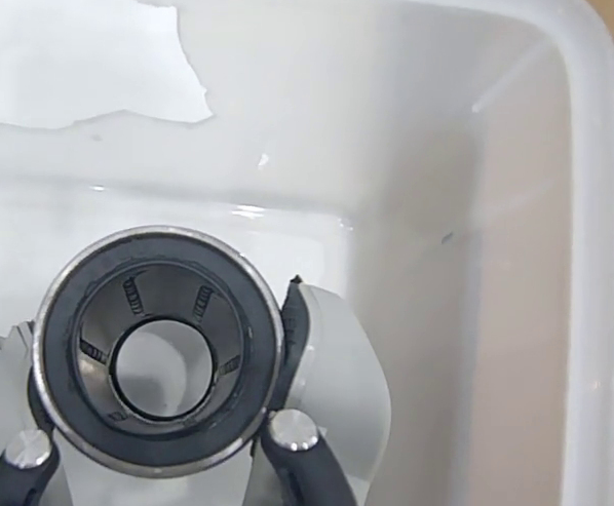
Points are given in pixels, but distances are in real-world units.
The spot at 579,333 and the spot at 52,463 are 9.5 cm apart.
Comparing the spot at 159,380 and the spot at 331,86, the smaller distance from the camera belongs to the spot at 331,86.
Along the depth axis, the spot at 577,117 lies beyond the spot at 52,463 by 3.2 cm.
